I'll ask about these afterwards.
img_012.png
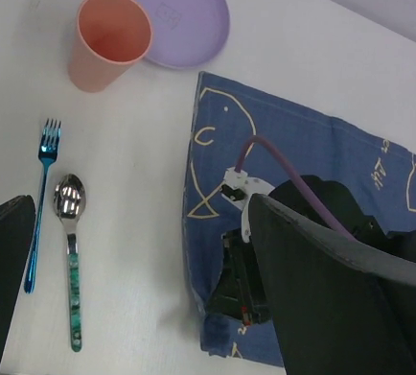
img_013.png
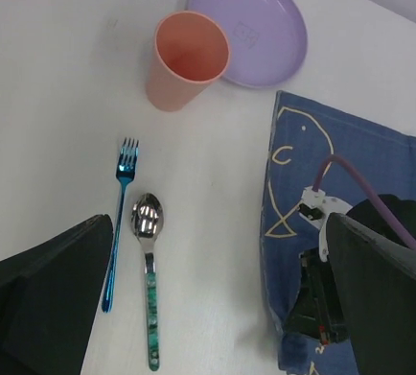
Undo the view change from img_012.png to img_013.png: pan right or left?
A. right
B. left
A. right
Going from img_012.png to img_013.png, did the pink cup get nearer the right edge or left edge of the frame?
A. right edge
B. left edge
A. right edge
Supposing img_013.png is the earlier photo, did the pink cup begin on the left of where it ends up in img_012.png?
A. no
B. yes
A. no
